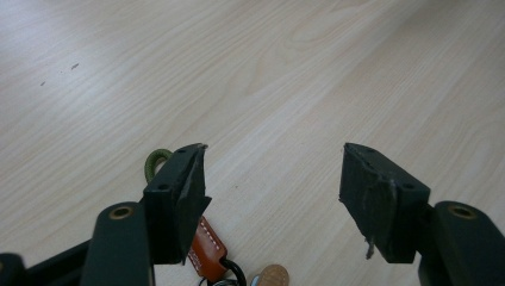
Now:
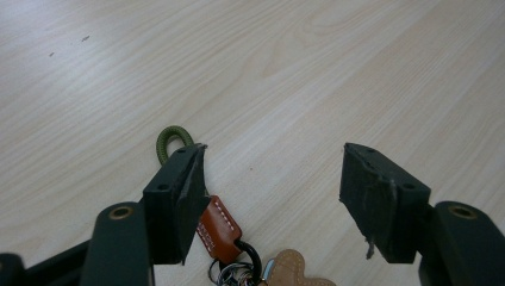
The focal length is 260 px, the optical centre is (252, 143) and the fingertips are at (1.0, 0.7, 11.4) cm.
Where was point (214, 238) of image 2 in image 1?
[201, 257]
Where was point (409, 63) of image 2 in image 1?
[387, 74]
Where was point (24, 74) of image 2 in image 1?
[16, 105]
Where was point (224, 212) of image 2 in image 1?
[210, 232]
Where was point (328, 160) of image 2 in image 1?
[310, 174]
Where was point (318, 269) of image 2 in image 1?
[302, 283]
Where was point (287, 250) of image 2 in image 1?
[272, 266]
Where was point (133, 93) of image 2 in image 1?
[122, 118]
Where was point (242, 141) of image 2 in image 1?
[227, 159]
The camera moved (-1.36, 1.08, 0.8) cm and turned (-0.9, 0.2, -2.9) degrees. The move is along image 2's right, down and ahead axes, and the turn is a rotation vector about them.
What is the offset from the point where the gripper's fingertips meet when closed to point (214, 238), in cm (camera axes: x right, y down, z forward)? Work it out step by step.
Match in image 1: (201, 257)
Lens distortion: small
Without the rotation = (201, 257) rotated by (0.9, -0.2, 2.9) degrees = (195, 250)
Disparity in x = 195 - 214 = -19 px
Pixels from centre = 195 - 252 = -57 px
Depth = (focal length × move right - pixels from centre × move ahead) / disparity = (260 × (-1.36) - (-57) × 0.8) / (-19) = (-353.6 - (-45.6)) / (-19) = -308 / (-19) = 16.2 cm
Right of the camera = (x - centre x) × depth / focal length = (214 - 252) × 16.2 / 260 = -2.4 cm
Down from the camera = (y - centre y) × depth / focal length = (238 - 143) × 16.2 / 260 = 5.9 cm
From the fingertips = (right, down, depth) - fingertips = (-2.4, 5.9, 16.2) - (1.0, 0.7, 11.4) = (-3.4, 5.2, 4.8) cm
Between the fingers? no
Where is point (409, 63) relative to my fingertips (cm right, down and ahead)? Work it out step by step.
Match in image 1: (387, 74)
Lens distortion: small
Without the rotation = (387, 74) rotated by (0.9, -0.2, 2.9) degrees = (390, 77)
Disparity in x = 390 - 409 = -19 px
Pixels from centre = 390 - 252 = 138 px
Depth = (focal length × move right - pixels from centre × move ahead) / disparity = (260 × (-1.36) - 138 × 0.8) / (-19) = (-353.6 - 110.4) / (-19) = -464 / (-19) = 24.4 cm
Right of the camera ≈ 14.9 cm
Down from the camera ≈ -7.6 cm
From the fingertips = (right, down, depth) - fingertips = (14.9, -7.6, 24.4) - (1.0, 0.7, 11.4) = (13.9, -8.3, 13.0) cm
Between the fingers? no
